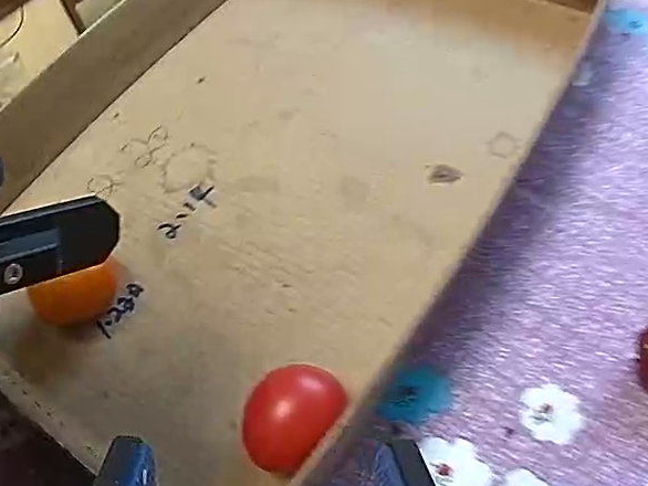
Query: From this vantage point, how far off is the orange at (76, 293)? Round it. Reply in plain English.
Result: It's 24 cm away.
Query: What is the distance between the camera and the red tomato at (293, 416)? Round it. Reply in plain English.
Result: Approximately 18 cm.
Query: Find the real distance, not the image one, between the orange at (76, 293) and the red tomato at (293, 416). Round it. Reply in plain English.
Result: Straight line: 10 cm.
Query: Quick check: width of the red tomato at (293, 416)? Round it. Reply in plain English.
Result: Roughly 3 cm.
